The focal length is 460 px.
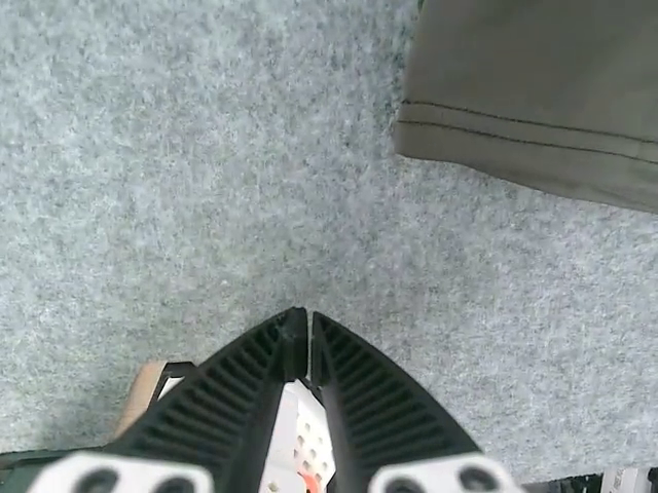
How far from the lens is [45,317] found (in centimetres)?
23.1

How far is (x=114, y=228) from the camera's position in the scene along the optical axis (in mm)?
214

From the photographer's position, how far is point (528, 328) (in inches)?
9.22

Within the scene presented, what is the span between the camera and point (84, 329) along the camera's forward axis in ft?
0.767

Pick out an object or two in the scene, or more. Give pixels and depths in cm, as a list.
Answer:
- olive shirt (535, 93): 16.7 cm

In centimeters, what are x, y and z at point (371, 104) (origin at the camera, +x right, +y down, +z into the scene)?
(1.4, -6.0, 19.4)

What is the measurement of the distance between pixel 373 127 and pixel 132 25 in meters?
0.104

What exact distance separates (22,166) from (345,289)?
6.07 inches

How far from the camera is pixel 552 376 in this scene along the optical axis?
0.805ft

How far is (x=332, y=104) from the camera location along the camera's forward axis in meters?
0.194

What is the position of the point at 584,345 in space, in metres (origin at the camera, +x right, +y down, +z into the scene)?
(0.126, 0.051, 0.239)

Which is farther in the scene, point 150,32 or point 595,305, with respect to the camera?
point 595,305

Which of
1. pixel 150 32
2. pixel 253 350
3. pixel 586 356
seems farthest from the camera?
pixel 586 356

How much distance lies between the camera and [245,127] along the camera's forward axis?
197 mm

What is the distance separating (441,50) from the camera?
0.159 metres

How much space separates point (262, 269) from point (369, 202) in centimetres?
6.0

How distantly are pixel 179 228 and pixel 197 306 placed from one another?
4.1 cm

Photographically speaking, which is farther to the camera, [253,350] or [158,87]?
[158,87]
